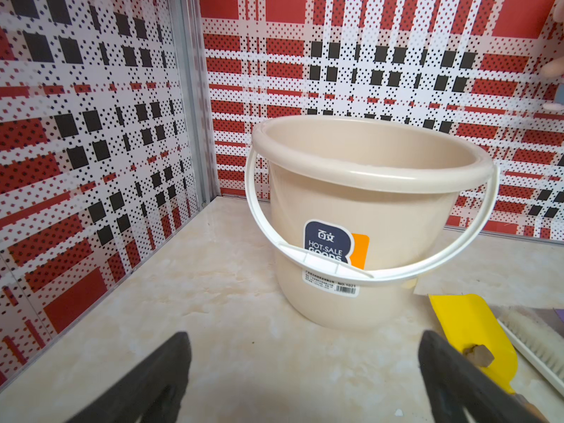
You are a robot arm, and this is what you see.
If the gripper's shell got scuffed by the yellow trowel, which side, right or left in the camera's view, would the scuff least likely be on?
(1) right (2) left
2
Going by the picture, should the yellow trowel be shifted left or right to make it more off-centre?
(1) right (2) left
1
